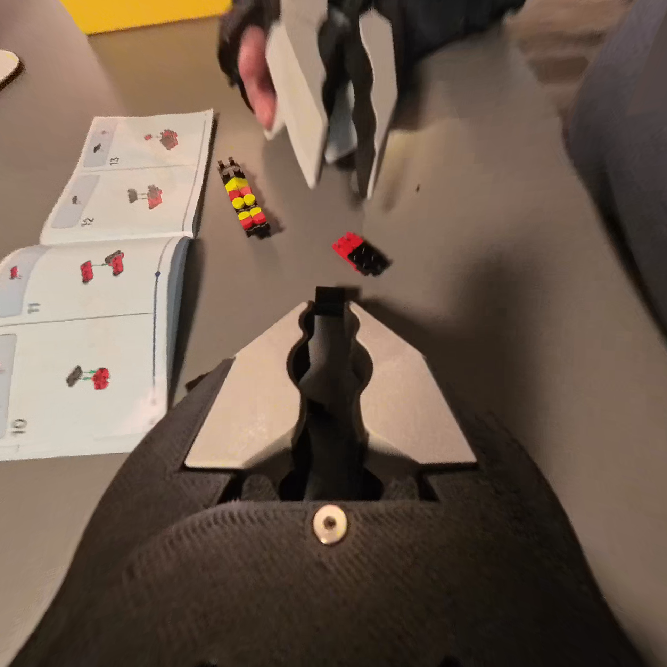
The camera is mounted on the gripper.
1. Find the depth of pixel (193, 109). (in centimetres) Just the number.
24.6
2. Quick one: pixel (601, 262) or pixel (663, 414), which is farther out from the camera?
pixel (601, 262)
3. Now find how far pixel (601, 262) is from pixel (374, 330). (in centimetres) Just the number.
18.1
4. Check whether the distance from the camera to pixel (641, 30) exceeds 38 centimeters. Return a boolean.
False
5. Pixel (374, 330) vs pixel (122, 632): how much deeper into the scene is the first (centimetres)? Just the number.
7.1
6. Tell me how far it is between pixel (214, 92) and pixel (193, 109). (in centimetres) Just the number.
2.9
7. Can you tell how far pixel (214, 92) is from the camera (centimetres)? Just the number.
25.5
